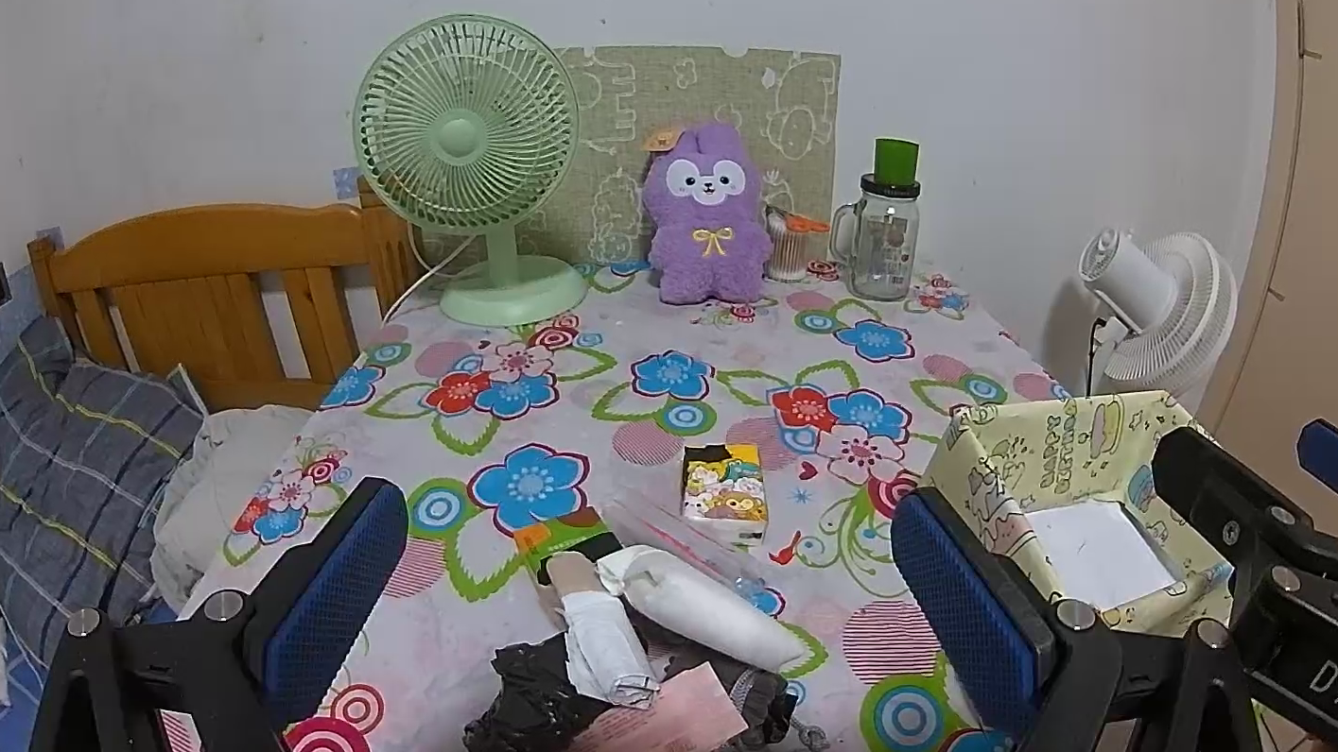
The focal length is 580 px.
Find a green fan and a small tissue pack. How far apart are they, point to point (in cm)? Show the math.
Green fan: at (472, 167), depth ~ 49.6 cm
Small tissue pack: at (724, 493), depth ~ 34.2 cm
Difference across the image ~ 31.7 cm
Depth difference = 49.6 - 34.2 = 15.4 cm
Straight-line distance = sqrt(difference across the image**2 + depth difference**2) = sqrt(31.7**2 + 15.4**2) = 35.2 cm
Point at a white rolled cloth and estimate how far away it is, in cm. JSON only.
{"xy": [708, 606], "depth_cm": 22.4}
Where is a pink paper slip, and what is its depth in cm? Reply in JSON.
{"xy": [642, 743], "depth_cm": 19.4}
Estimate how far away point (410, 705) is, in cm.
22.7
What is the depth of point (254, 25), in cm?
60.6
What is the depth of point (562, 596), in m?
0.25
